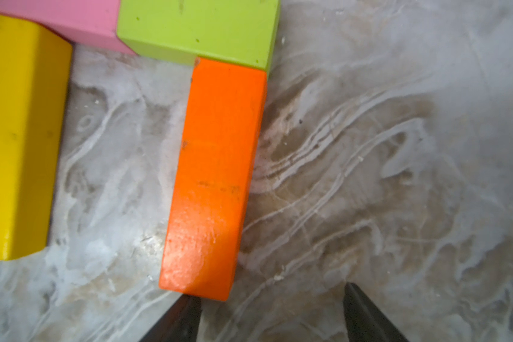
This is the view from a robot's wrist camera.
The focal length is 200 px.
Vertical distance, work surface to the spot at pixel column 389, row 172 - 0.0 cm
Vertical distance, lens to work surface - 9.4 cm
